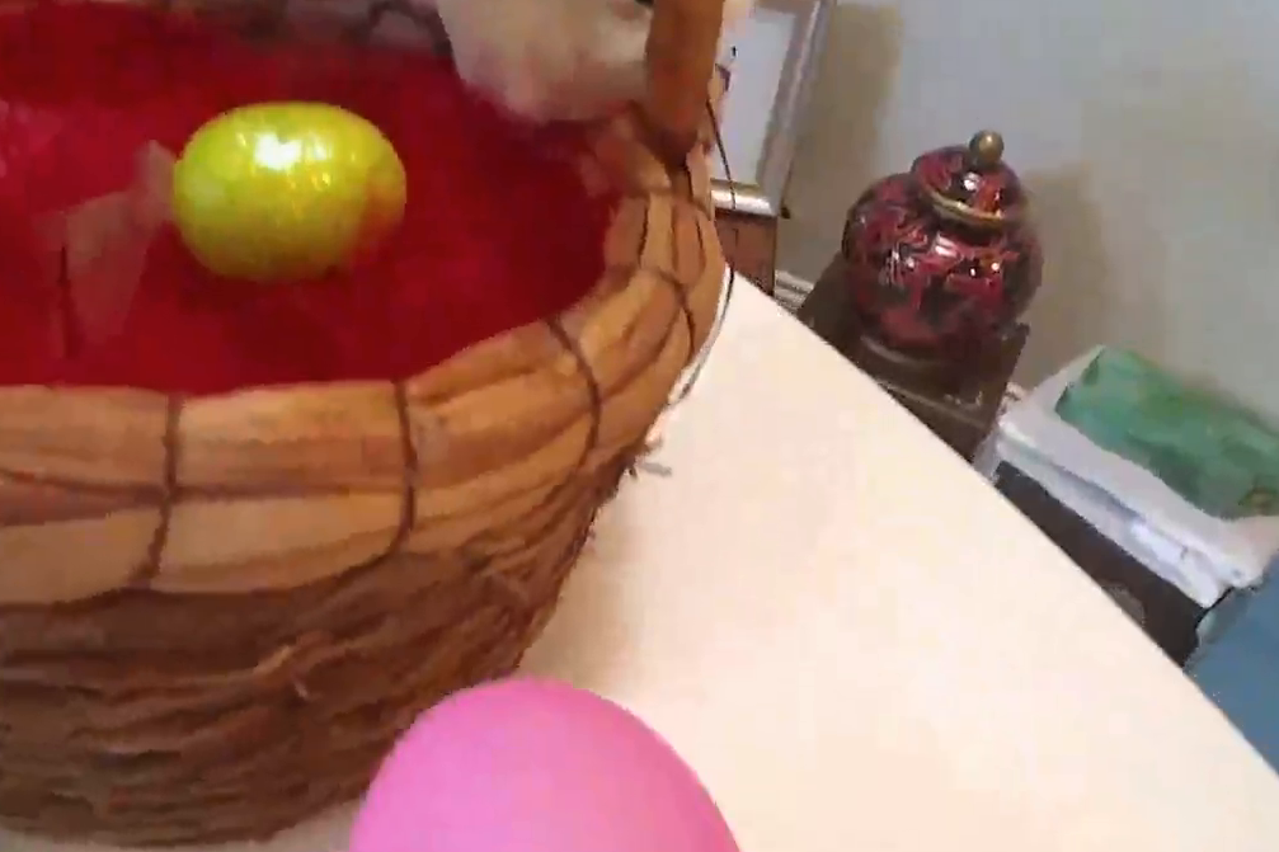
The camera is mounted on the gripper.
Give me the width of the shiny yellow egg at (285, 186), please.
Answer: 44 millimeters
